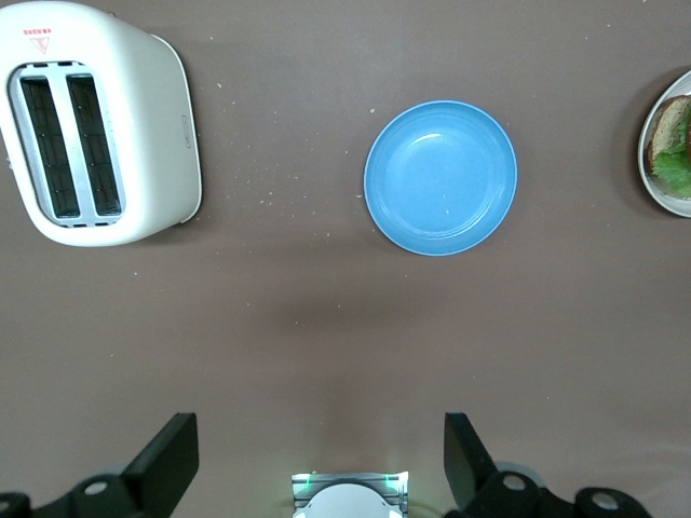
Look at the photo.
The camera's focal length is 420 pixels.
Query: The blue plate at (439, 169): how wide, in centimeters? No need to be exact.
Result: 20 cm
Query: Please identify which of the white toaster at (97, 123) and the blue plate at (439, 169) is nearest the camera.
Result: The white toaster
